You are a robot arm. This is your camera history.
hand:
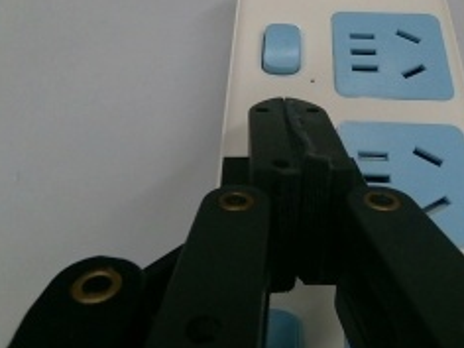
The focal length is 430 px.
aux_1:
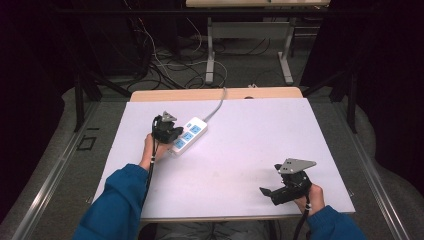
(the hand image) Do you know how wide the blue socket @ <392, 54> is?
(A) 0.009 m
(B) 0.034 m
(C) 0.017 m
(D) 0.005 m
B
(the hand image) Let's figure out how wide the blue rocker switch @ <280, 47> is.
0.011 m.
